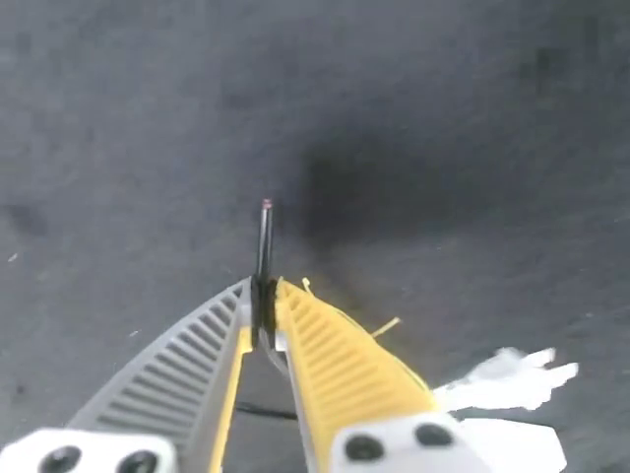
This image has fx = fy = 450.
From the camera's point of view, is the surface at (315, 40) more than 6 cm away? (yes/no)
Yes
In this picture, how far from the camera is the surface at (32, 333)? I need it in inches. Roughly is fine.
7 in
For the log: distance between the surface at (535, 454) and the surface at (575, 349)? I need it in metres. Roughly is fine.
0.09 m
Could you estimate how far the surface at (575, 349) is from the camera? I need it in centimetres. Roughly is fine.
17 cm
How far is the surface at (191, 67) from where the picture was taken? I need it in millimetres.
108 mm
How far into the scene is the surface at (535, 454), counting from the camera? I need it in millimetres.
225 mm
